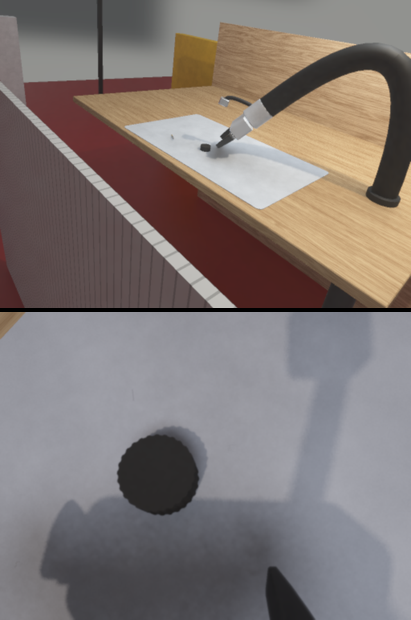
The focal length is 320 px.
From the camera, how far is pixel (319, 555)?
Looks like 14.7 cm.
Pixel (214, 341) from the cap at (158, 475), distance?
Estimated: 8.6 cm.
The cap at (158, 475) vs pixel (214, 341): is the first one farther from the camera?
No
Say the depth of pixel (111, 449).
Around 16.9 cm.
Please tell me the depth of pixel (316, 487) as seen from the camera.
Somewhere near 15.5 cm.
